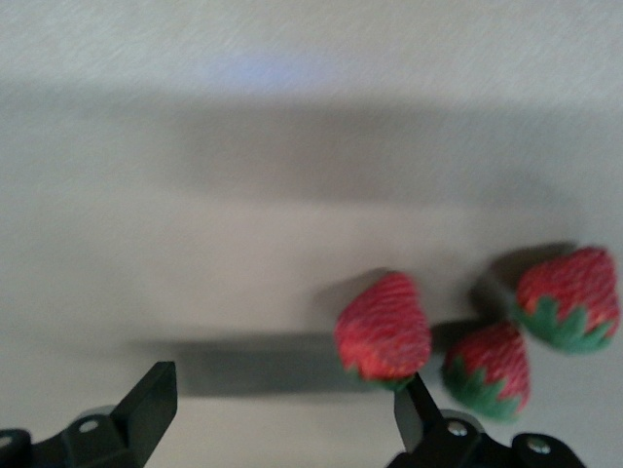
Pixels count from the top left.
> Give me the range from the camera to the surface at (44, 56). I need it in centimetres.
around 11.4cm
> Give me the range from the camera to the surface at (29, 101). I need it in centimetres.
around 11.8cm
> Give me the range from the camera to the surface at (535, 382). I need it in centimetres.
around 16.3cm
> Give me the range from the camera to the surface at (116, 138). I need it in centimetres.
around 12.3cm
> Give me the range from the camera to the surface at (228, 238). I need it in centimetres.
around 13.6cm
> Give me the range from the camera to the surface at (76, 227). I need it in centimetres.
around 13.3cm
